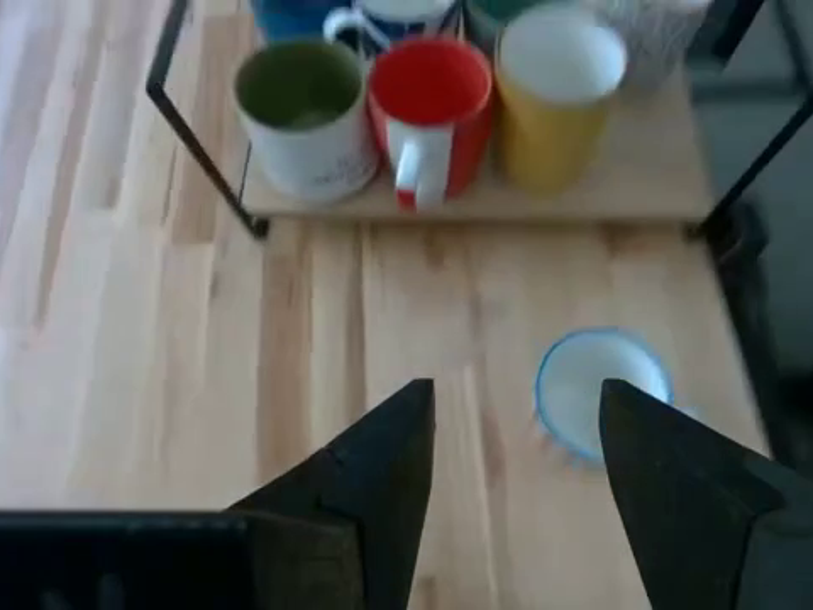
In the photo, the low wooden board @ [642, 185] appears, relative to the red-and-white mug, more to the right.
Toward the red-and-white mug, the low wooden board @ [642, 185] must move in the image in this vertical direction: up.
